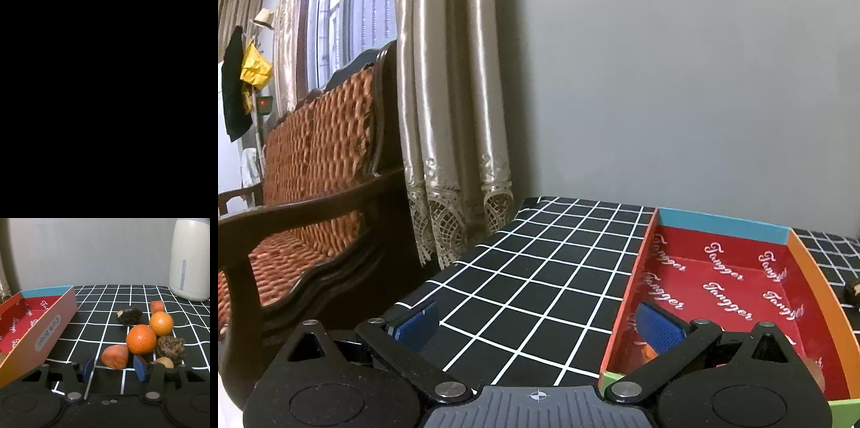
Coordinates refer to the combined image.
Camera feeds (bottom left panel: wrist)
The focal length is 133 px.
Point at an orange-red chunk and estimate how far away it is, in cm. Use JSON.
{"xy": [115, 356], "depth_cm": 14.1}
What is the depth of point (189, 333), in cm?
19.6
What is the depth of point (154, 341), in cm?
15.3
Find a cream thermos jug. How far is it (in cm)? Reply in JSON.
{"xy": [193, 253], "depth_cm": 23.0}
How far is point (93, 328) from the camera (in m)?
0.229
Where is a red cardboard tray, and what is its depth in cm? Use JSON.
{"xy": [51, 329], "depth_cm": 18.0}
